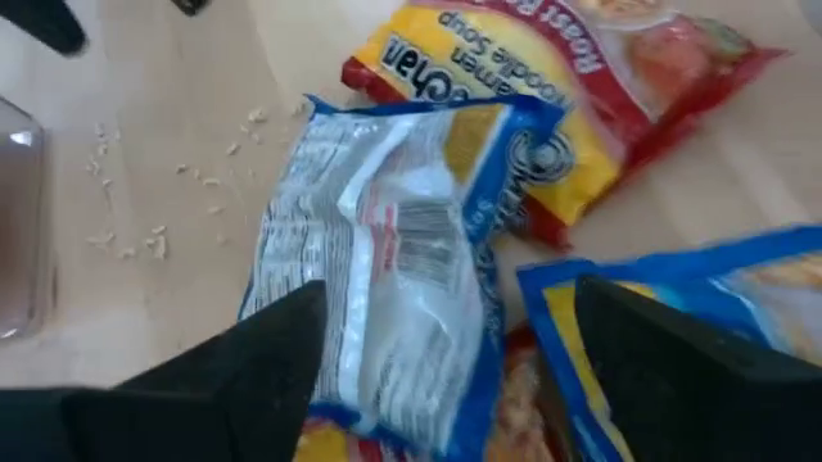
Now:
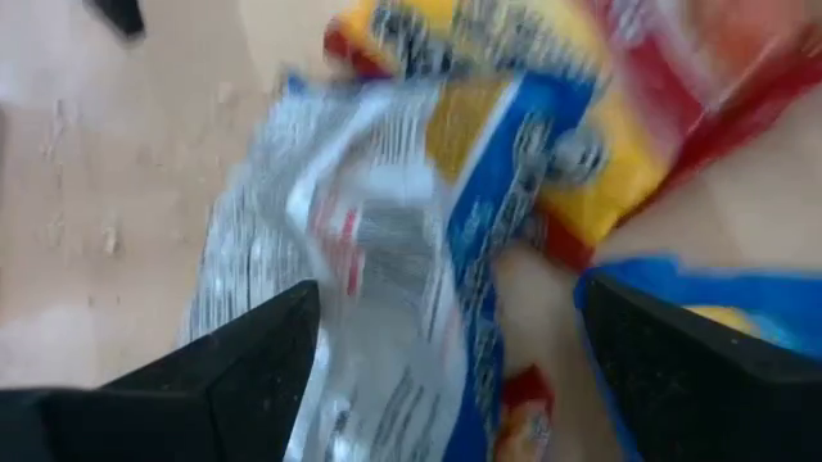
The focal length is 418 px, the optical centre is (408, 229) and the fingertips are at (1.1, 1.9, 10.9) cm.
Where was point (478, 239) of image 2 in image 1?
[486, 225]
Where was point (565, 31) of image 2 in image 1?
[540, 67]
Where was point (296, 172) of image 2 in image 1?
[341, 181]
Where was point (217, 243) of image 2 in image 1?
[274, 237]
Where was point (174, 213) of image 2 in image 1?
[216, 220]
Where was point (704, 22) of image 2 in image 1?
[639, 58]
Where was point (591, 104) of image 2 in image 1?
[560, 122]
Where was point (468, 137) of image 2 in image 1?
[474, 150]
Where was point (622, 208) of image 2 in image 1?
[587, 200]
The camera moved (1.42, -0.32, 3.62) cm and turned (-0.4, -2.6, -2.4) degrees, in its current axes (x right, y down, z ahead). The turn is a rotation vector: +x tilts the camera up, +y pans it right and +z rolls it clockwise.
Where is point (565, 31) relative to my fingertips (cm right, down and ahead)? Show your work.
Same point in image 1: (540, 67)
Lens distortion: small
Without the rotation = (540, 67) rotated by (0.4, 2.6, 2.4) degrees = (568, 67)
Disparity in y = 67 - 31 = 36 px
Pixels from centre = 67 - 229 = -162 px
Depth = (focal length × move down - pixels from centre × move ahead) / disparity = (418 × (-0.32) - (-162) × 3.62) / 36 = (-133.76 - (-586.44)) / 36 = 452.68 / 36 = 12.6 cm
Right of the camera = (x - centre x) × depth / focal length = (565 - 408) × 12.6 / 418 = 4.7 cm
Down from the camera = (y - centre y) × depth / focal length = (31 - 229) × 12.6 / 418 = -6.0 cm
From the fingertips = (right, down, depth) - fingertips = (4.7, -6.0, 12.6) - (1.1, 1.9, 10.9) = (3.6, -7.9, 1.7) cm
Between the fingers? no
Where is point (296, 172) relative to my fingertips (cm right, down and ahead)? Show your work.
Same point in image 1: (341, 181)
Lens distortion: small
Without the rotation = (341, 181) rotated by (0.4, 2.6, 2.4) degrees = (362, 176)
Disparity in x = 362 - 296 = 66 px
Pixels from centre = 362 - 408 = -46 px
Depth = (focal length × move right - pixels from centre × move ahead) / disparity = (418 × 1.42 - (-46) × 3.62) / 66 = (593.56 - (-166.52)) / 66 = 760.08 / 66 = 11.5 cm
Right of the camera = (x - centre x) × depth / focal length = (296 - 408) × 11.5 / 418 = -3.1 cm
Down from the camera = (y - centre y) × depth / focal length = (172 - 229) × 11.5 / 418 = -1.6 cm
From the fingertips = (right, down, depth) - fingertips = (-3.1, -1.6, 11.5) - (1.1, 1.9, 10.9) = (-4.2, -3.5, 0.6) cm
Between the fingers? no
